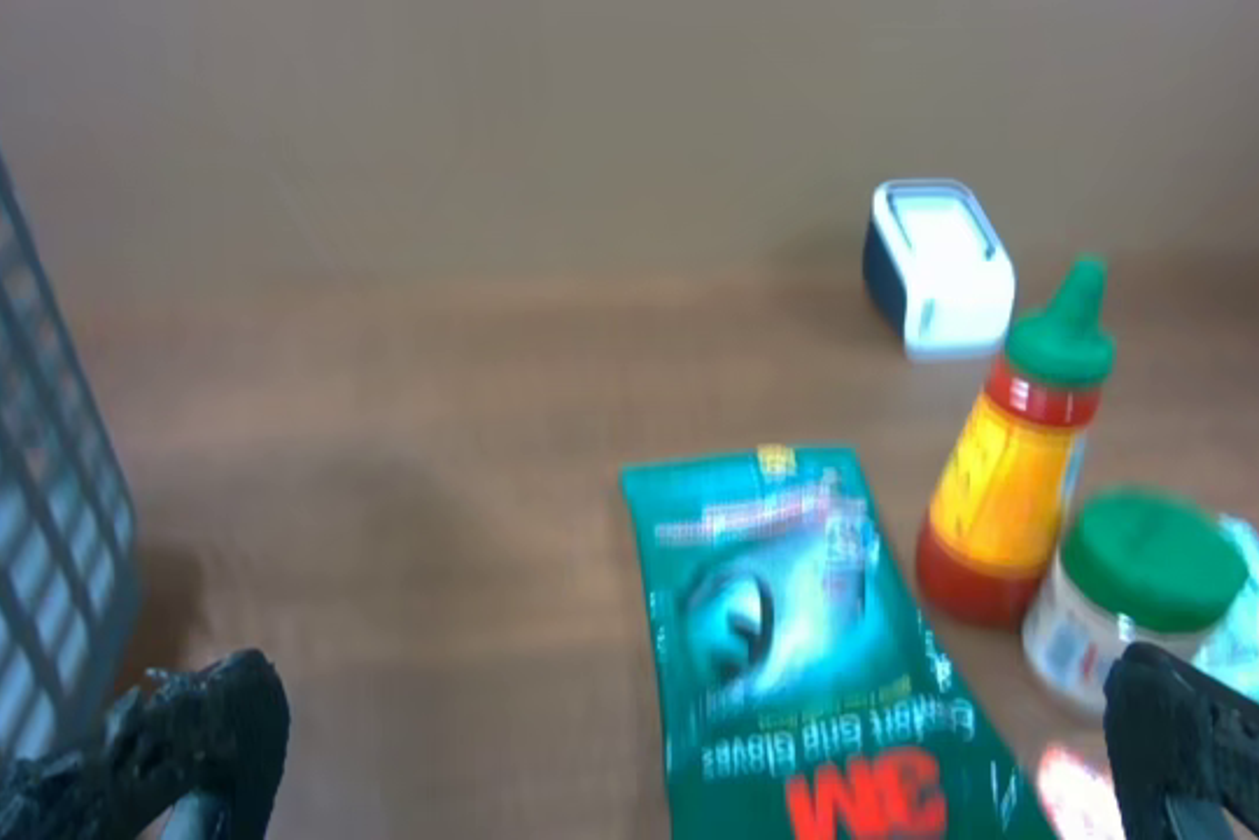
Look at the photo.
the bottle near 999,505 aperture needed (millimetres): 48
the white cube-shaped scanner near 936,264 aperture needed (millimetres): 115
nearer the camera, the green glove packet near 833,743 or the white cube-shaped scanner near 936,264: green glove packet
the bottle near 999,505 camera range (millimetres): 331
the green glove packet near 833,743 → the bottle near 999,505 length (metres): 0.124
